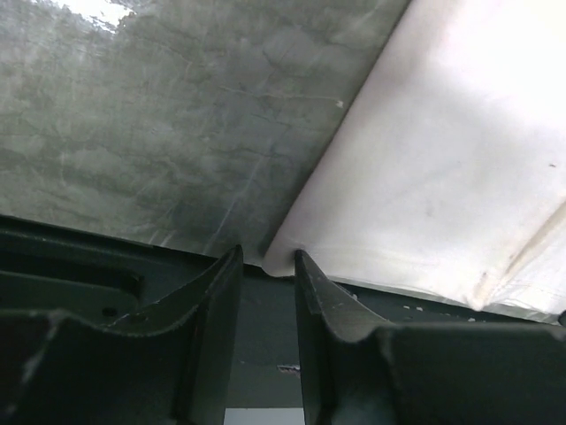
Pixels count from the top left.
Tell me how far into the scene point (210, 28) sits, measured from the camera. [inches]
Point (210, 28) sits about 3.8 in away.
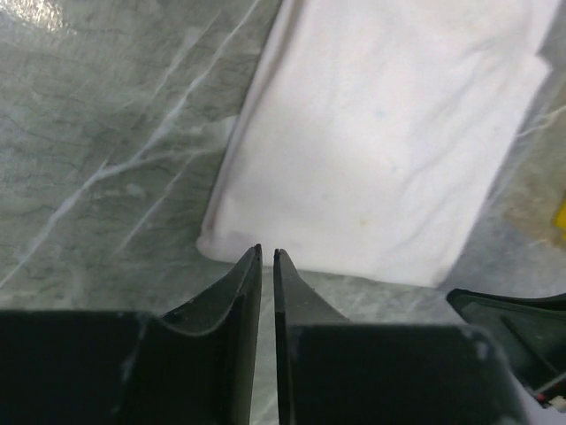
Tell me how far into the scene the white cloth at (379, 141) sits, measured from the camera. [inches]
The white cloth at (379, 141) sits about 8.4 in away.
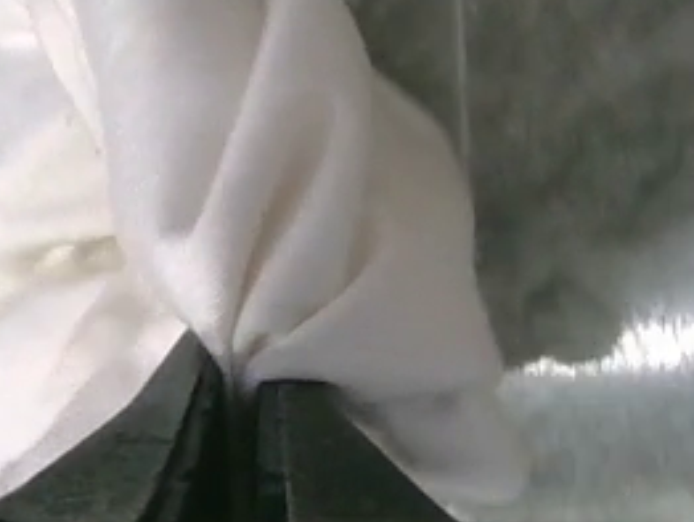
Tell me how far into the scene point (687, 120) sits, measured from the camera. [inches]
Point (687, 120) sits about 8.5 in away.
